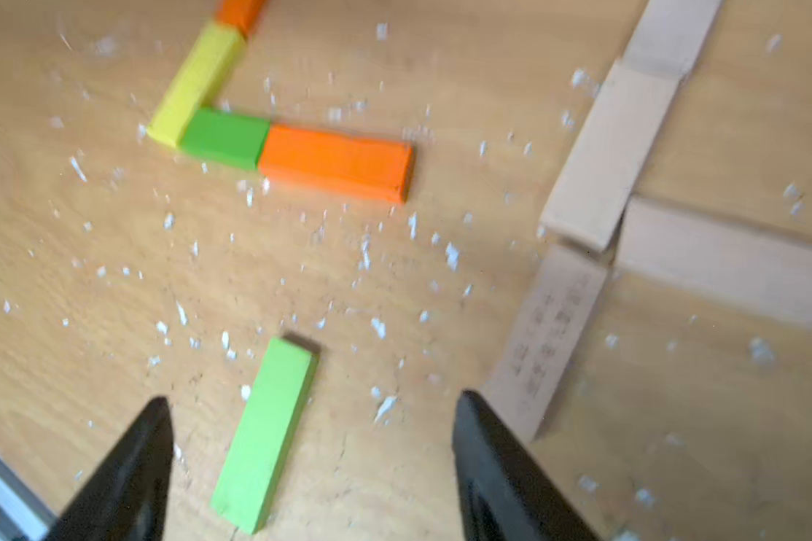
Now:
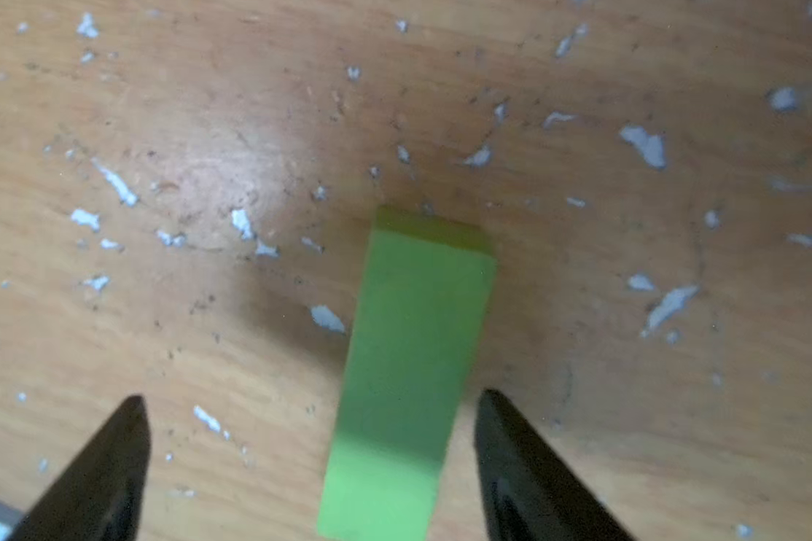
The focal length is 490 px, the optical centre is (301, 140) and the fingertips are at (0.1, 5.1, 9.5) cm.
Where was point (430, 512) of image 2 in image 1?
[263, 502]
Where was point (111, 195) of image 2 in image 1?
[177, 318]
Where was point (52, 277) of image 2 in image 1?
[135, 354]
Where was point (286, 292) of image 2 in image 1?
[233, 377]
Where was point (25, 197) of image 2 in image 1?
[140, 312]
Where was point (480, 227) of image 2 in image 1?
[317, 355]
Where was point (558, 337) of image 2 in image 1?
[342, 416]
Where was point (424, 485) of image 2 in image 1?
[263, 484]
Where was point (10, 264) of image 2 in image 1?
[119, 345]
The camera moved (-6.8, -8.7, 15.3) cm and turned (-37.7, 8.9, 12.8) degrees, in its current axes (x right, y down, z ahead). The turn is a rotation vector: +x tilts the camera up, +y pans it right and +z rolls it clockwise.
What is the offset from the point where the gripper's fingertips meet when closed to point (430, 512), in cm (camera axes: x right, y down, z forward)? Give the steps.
Same point in image 1: (263, 502)
Lens distortion: small
Corrected for the turn = (263, 502) rotated by (37.7, -8.9, -12.8) degrees = (232, 140)
Disparity in y = 140 − 512 = -372 px
Pixels from centre = 140 − 140 = 0 px
Depth = (focal length × move down − pixels from centre × move ahead) ÷ disparity = (490 × (-8.7) − 0 × 15.3) ÷ (-372) = (-4263 − 0) ÷ (-372) = -4263 ÷ (-372) = 11.5 cm
Right of the camera ≈ 3.0 cm
Down from the camera ≈ 8.1 cm
Offset = (right, down, depth) − fingertips = (3.0, 8.1, 11.5) − (0.1, 5.1, 9.5) = (2.9, 3.0, 2.0) cm
Between the fingers? no
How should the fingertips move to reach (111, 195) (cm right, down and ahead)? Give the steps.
Same point in image 1: (177, 318)
Lens distortion: small, but non-square pixels can throw off triangulation
Depth by eye ≈ 12.2 cm
Right of the camera = (x − centre x) × depth ÷ focal length = (111 − 301) × 12.2 ÷ 490 = -4.7 cm
Down from the camera = (y − centre y) × depth ÷ focal length = (195 − 140) × 12.2 ÷ 490 = 1.4 cm
Offset = (right, down, depth) − fingertips = (-4.7, 1.4, 12.2) − (0.1, 5.1, 9.5) = (-4.8, -3.7, 2.7) cm
Between the fingers? no
